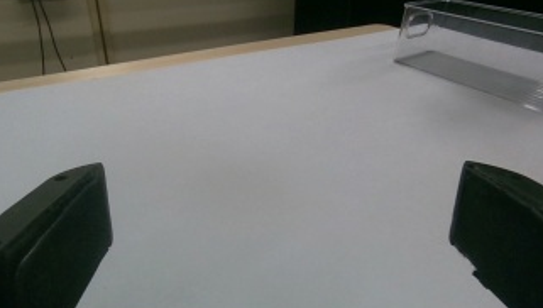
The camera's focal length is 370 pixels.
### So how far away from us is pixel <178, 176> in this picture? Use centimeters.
25.9 cm

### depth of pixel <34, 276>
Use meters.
0.061 m

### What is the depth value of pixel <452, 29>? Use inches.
16.9 in

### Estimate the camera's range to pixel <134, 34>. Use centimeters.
146.1 cm

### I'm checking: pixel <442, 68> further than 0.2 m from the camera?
Yes

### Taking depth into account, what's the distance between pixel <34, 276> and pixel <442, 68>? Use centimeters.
47.8 cm

